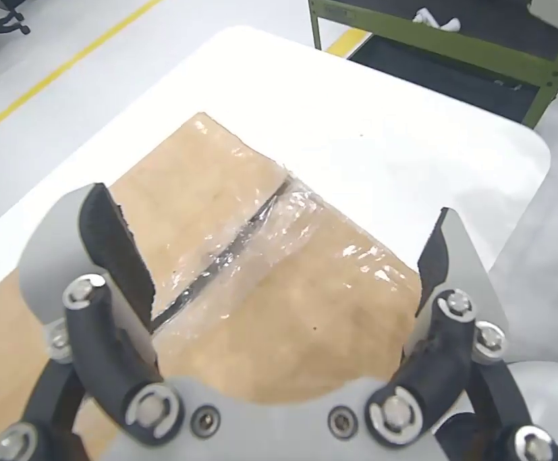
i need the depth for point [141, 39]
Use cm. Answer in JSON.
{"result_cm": 183.6}

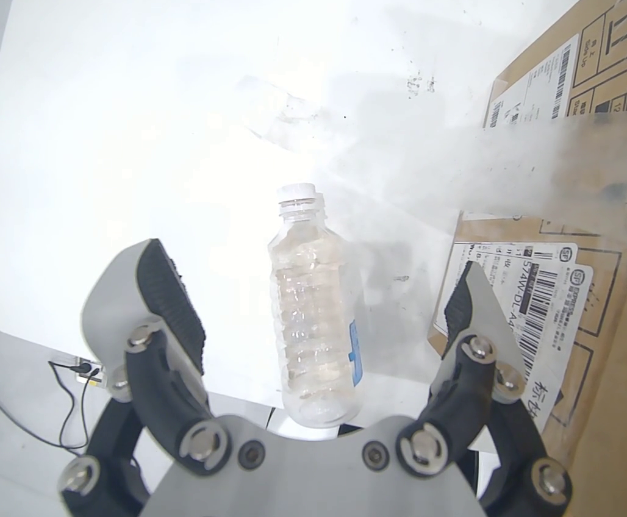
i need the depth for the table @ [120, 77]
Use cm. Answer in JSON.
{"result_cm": 25.2}

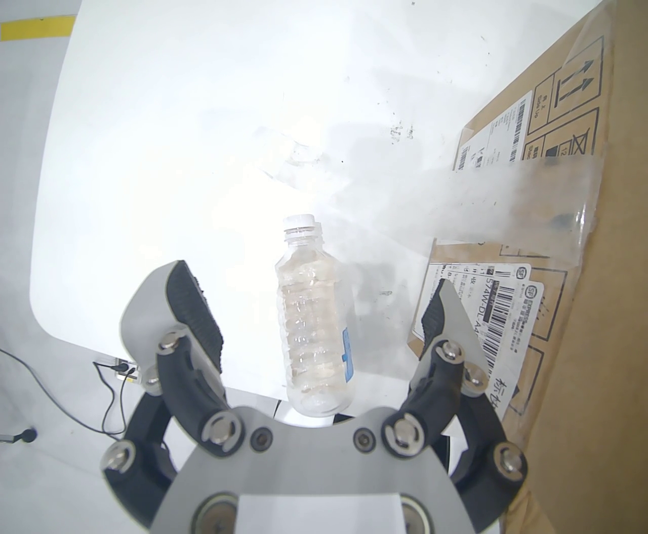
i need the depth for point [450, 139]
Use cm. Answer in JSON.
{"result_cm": 24.2}

